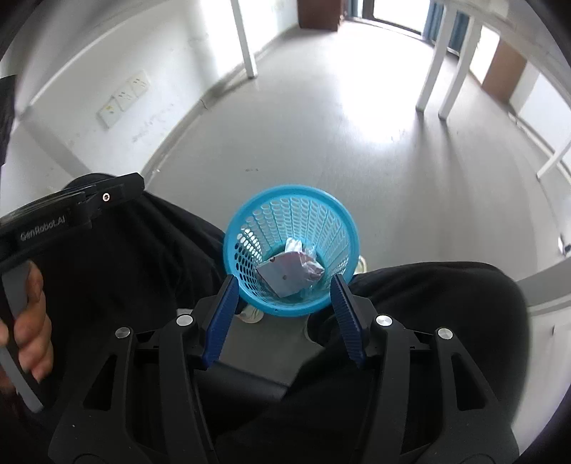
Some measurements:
Pixel (268, 141) and the blue basket near (246, 214) are 51 cm apart.
As for the blue basket near (246, 214) and pixel (161, 102), the farther away is pixel (161, 102).
Pixel (290, 153) appears at a camera distance of 83 cm.
Comparing pixel (268, 141) with pixel (310, 294), the object at greater depth is pixel (268, 141).
In this photo, of pixel (358, 76) and pixel (417, 152), the one closer to the camera is pixel (417, 152).
